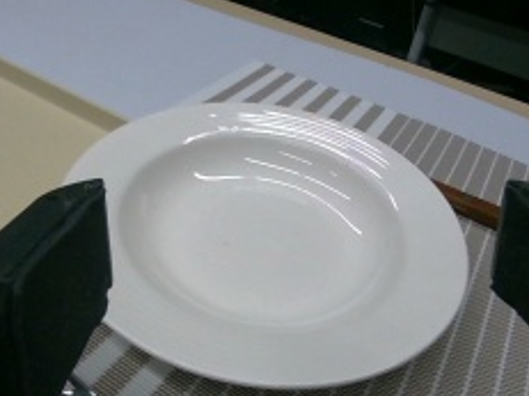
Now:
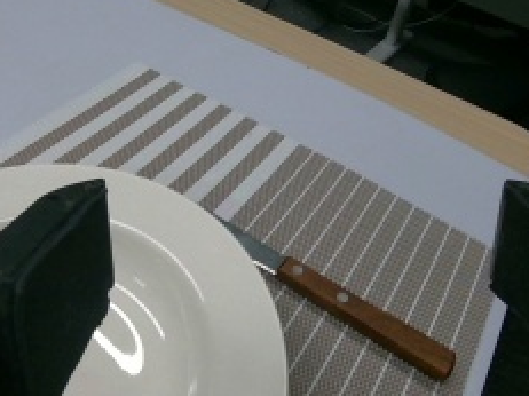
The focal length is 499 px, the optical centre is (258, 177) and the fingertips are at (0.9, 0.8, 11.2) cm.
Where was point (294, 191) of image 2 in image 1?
[404, 140]
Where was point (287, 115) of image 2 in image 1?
[381, 95]
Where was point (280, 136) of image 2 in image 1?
[381, 107]
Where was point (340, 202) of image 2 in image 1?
[440, 148]
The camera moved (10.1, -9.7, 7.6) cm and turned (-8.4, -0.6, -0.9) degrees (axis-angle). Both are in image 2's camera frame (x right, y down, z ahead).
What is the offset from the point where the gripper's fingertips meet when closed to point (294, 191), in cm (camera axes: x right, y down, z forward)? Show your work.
Match in image 1: (404, 140)
Lens distortion: small
Without the rotation = (404, 140) rotated by (8.4, 0.6, 0.9) degrees = (414, 67)
Disparity in y = 67 − 191 = -124 px
Pixels from centre = 67 − 177 = -110 px
Depth = (focal length × move down − pixels from centre × move ahead) / disparity = (499 × (-9.7) − (-110) × 7.6) / (-124) = (-4840.3 − (-836)) / (-124) = -4004.3 / (-124) = 32.3 cm
Right of the camera = (x − centre x) × depth / focal length = (294 − 258) × 32.3 / 499 = 2.3 cm
Down from the camera = (y − centre y) × depth / focal length = (191 − 177) × 32.3 / 499 = 0.9 cm
From the fingertips = (right, down, depth) − fingertips = (2.3, 0.9, 32.3) − (0.9, 0.8, 11.2) = (1.4, 0.1, 21.1) cm
If I closed now, would that point be between the fingertips? no
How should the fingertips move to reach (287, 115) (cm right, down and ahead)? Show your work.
Match in image 1: (381, 95)
Lens distortion: small
Without the rotation = (381, 95) rotated by (8.4, 0.6, 0.9) degrees = (393, 19)
Disparity in x = 393 − 287 = 106 px
Pixels from centre = 393 − 258 = 135 px
Depth = (focal length × move right − pixels from centre × move ahead) / disparity = (499 × 10.1 − 135 × 7.6) / 106 = (5039.9 − 1026) / 106 = 4013.9 / 106 = 37.9 cm
Right of the camera = (x − centre x) × depth / focal length = (287 − 258) × 37.9 / 499 = 2.2 cm
Down from the camera = (y − centre y) × depth / focal length = (115 − 177) × 37.9 / 499 = -4.7 cm
From the fingertips = (right, down, depth) − fingertips = (2.2, -4.7, 37.9) − (0.9, 0.8, 11.2) = (1.3, -5.5, 26.7) cm
If I closed now, would that point be between the fingertips? no
